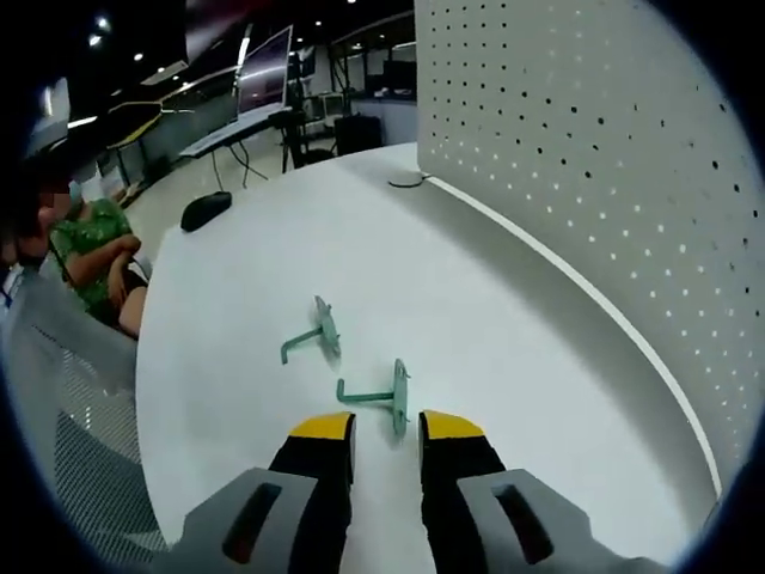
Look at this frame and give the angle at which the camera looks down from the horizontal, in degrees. 46°.
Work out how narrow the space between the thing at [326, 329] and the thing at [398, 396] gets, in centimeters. 1.6 centimeters.
